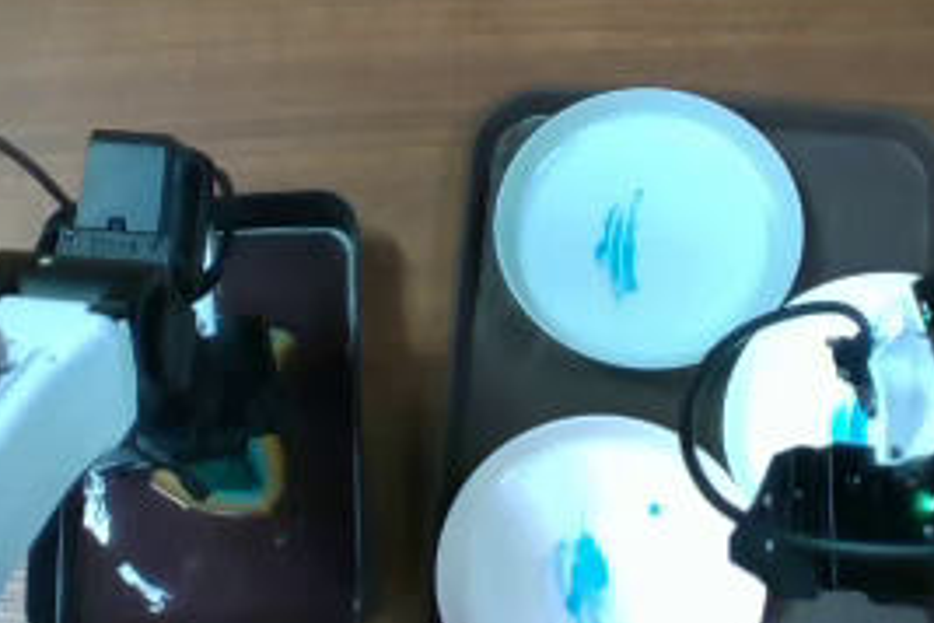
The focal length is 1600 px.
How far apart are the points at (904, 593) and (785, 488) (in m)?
0.069
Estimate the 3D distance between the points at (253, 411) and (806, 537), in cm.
29.1
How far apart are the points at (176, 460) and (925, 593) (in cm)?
38.0
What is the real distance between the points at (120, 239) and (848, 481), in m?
0.335
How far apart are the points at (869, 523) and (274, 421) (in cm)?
30.5
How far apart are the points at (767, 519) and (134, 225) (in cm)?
31.8
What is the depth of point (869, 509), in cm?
69.6
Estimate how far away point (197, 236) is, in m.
0.740
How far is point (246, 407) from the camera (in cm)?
81.5
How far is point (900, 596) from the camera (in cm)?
70.6
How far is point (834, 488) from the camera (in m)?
0.691
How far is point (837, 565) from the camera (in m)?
0.683
